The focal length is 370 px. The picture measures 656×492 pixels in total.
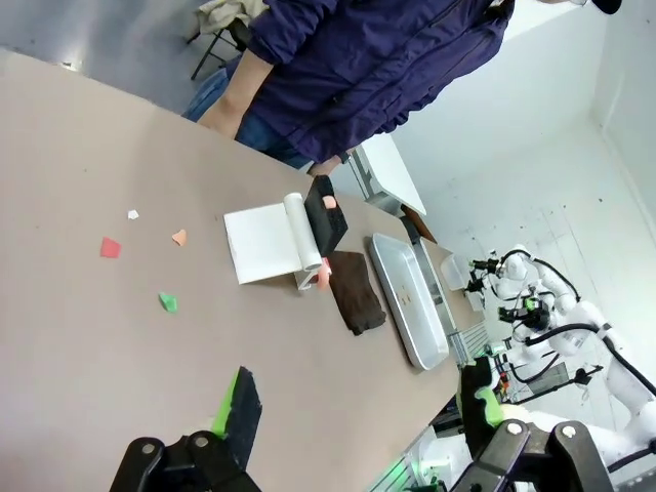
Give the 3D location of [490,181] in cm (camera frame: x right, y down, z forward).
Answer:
(165.4, -70.8, 348.4)

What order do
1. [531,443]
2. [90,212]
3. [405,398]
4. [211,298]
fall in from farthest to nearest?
[405,398]
[211,298]
[90,212]
[531,443]

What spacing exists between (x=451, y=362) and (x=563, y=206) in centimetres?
284.0

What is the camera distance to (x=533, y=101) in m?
2.72

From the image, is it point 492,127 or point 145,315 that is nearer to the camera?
point 145,315

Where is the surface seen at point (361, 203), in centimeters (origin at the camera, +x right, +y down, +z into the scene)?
(9.1, -13.0, 99.2)

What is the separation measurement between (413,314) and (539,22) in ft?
7.77

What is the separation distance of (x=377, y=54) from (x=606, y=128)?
350.4 cm

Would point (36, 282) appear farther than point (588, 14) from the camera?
No

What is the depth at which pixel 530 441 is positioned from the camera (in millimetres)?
81

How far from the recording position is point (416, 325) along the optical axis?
0.94 meters

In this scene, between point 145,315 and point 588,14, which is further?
point 588,14

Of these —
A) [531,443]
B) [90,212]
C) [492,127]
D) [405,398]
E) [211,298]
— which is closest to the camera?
[531,443]

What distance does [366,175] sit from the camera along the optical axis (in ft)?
5.01

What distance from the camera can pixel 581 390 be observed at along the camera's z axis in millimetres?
2720

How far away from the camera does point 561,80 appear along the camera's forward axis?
97.91 inches

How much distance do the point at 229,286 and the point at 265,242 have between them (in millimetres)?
79

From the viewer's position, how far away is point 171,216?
0.42 m

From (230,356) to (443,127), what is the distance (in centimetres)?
301.1

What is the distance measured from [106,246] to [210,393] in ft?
0.60

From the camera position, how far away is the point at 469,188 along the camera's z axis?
3595mm

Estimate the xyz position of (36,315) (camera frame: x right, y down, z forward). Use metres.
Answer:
(-0.238, 0.052, 0.234)

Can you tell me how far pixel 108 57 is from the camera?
1.56 meters
